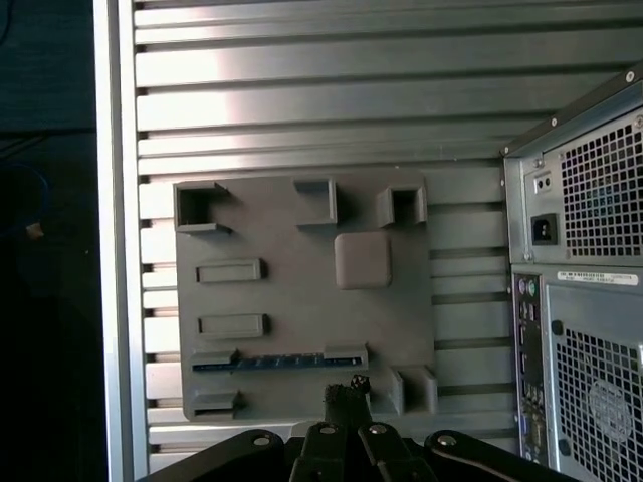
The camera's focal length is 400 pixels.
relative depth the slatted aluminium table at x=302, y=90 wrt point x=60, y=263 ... -0.824 m.
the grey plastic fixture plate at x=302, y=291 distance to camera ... 0.342 m.
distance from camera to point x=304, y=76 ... 0.354 m.
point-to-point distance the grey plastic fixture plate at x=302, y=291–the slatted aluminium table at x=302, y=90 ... 0.178 m.
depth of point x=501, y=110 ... 0.351 m.
